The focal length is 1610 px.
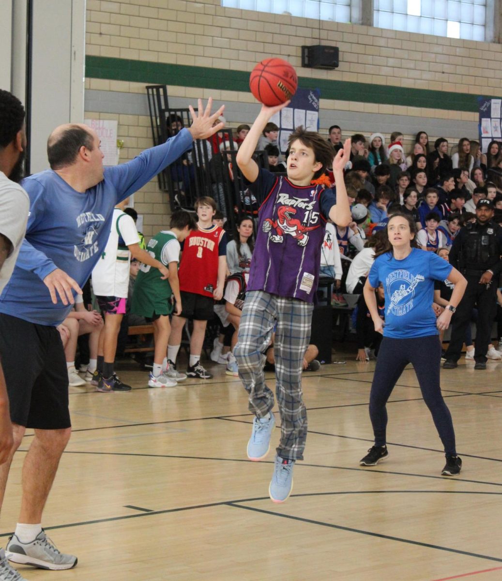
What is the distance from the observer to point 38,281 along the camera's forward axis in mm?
6669

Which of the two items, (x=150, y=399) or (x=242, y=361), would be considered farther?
(x=150, y=399)

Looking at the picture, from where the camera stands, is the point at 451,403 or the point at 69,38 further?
the point at 451,403

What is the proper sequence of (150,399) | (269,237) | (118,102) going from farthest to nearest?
1. (118,102)
2. (150,399)
3. (269,237)

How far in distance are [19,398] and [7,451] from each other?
4.90ft

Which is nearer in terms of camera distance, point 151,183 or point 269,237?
point 269,237

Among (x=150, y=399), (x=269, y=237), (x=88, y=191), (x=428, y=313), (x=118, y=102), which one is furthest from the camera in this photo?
(x=118, y=102)

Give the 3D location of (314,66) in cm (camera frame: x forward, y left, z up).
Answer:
(2820, -111, 393)

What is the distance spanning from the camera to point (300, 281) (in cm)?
829

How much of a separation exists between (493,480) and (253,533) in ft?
8.90

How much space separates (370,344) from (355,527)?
13.9 meters

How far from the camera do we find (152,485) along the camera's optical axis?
31.9 ft

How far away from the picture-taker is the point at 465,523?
331 inches

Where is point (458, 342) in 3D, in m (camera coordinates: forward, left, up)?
(20.72, -2.68, -0.66)

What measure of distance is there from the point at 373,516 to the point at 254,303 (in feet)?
4.46

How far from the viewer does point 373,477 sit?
34.1 feet

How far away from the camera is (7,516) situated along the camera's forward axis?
8433 mm

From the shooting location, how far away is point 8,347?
657 centimetres

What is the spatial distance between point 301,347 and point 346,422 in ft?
18.4

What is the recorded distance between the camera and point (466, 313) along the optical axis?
67.6 feet

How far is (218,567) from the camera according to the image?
7.03 metres

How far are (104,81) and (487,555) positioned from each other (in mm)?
18130

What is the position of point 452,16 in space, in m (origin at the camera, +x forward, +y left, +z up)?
(31.89, -4.00, 5.44)
